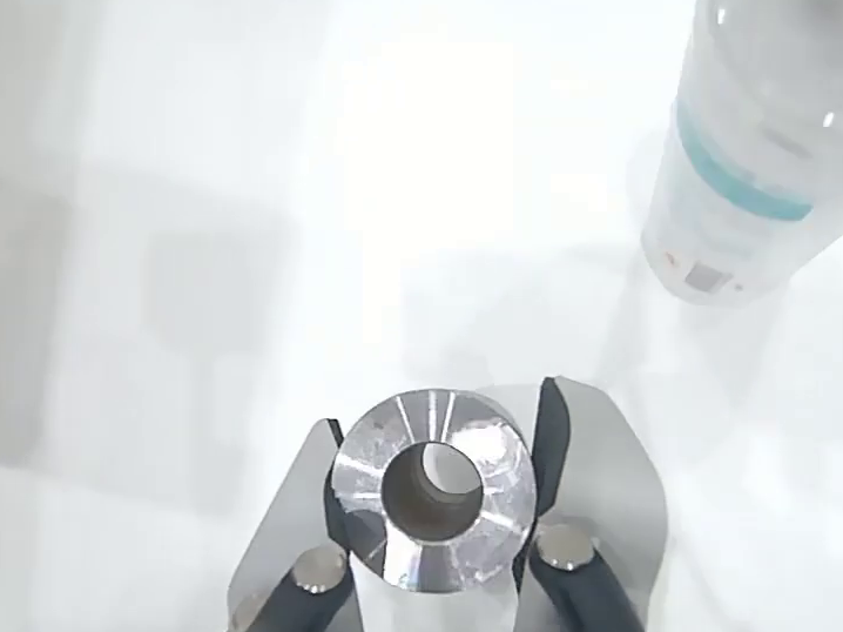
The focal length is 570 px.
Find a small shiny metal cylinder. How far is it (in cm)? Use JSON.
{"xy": [486, 515], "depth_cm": 9.8}
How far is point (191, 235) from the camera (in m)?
0.195
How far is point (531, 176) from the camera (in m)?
0.165
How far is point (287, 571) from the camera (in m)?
0.090
